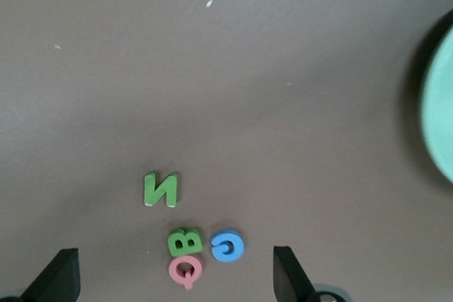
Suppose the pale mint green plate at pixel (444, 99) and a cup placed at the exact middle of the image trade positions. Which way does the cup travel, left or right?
Right.
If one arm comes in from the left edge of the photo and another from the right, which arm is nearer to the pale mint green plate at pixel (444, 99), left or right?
Right.
